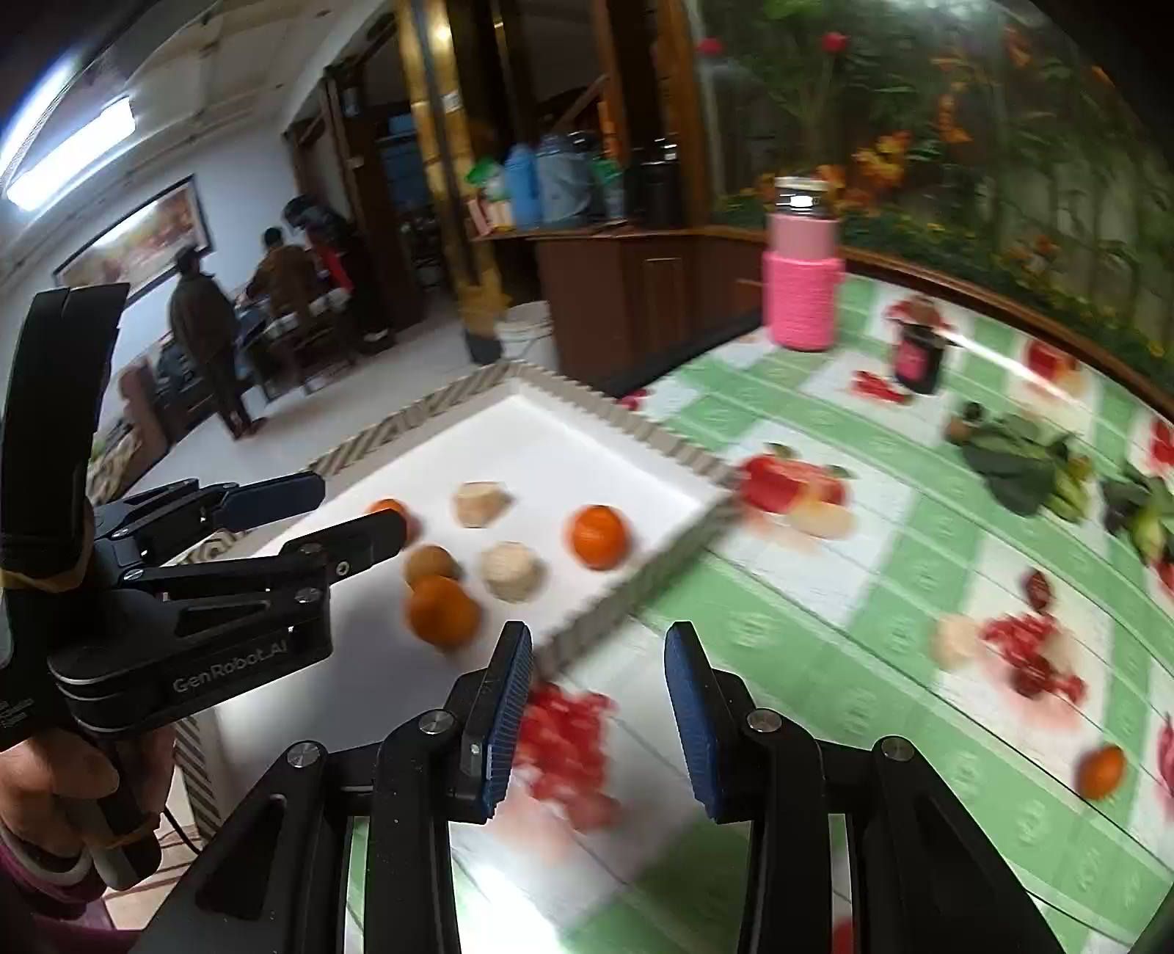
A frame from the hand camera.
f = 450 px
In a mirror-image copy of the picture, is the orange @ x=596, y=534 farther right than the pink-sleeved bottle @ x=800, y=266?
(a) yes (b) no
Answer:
a
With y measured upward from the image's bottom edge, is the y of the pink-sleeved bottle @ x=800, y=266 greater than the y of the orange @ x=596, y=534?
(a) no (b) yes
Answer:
b
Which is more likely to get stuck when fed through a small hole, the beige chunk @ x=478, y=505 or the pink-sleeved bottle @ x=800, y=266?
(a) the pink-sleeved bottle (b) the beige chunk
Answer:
a
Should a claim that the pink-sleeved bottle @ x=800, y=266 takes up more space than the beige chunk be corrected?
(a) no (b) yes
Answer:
a
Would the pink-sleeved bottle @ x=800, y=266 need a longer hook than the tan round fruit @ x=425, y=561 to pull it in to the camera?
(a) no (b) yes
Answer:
b
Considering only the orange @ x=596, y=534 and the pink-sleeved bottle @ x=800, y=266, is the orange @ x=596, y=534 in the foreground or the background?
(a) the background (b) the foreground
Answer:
b
